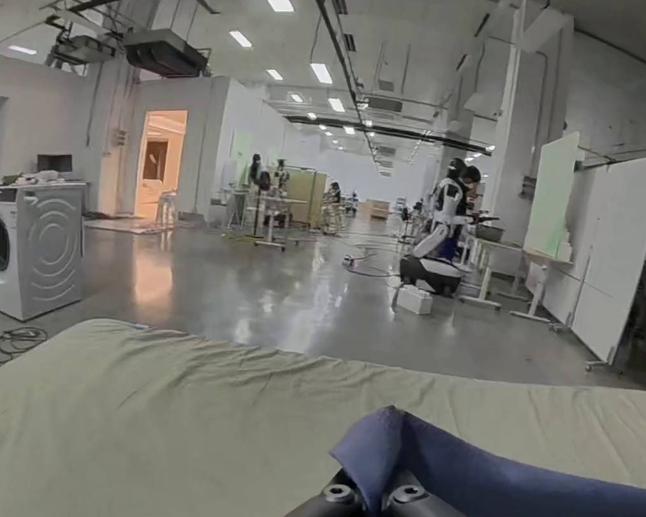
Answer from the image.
### How much distance separates the camera from the surface at (312, 140)? No need to be exact. Write numbers in words.
Twenty-four feet.

### How much distance separates the camera from the surface at (157, 174)? No need to be exact. Write numbers in words.
Twenty-three feet.

### How much distance separates the camera from the surface at (149, 213)? No need to be exact. Write numbers in words.
Twenty-three feet.

### How much distance separates the camera from the surface at (586, 459)? No need to be exact. Write numbers in words.
Two feet.

